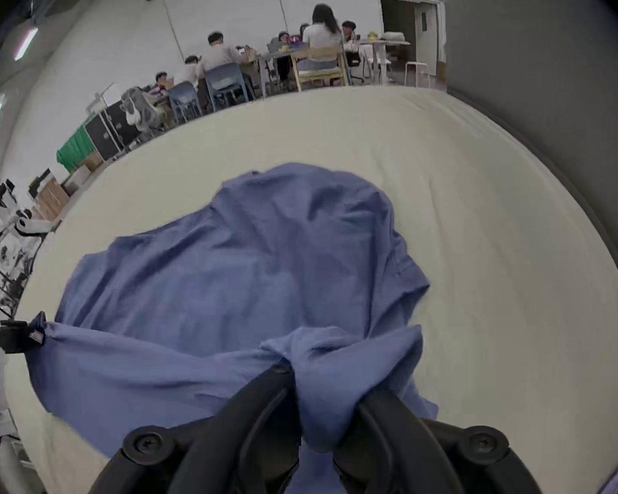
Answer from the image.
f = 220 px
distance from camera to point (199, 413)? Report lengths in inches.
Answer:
4.3
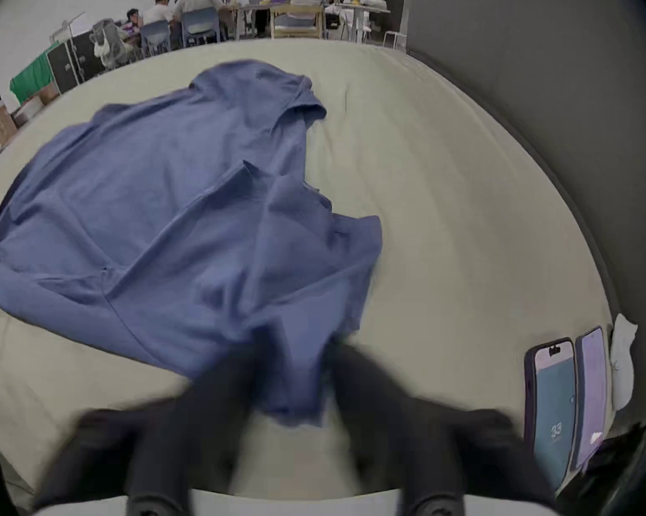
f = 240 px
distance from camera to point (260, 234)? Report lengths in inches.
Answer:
6.5
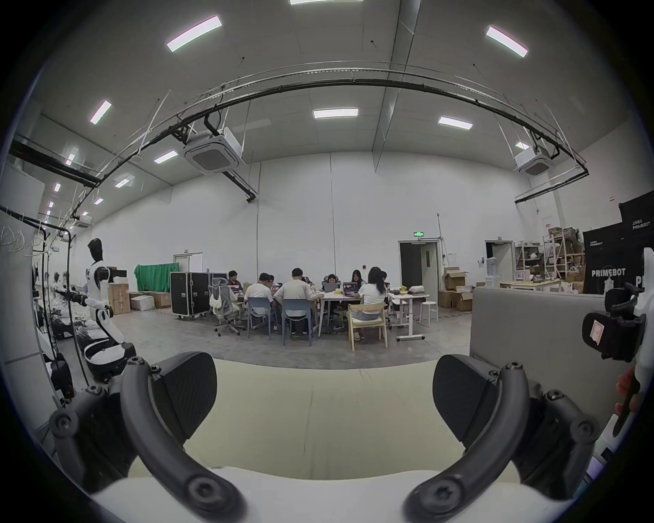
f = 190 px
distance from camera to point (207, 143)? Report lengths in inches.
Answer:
95.8
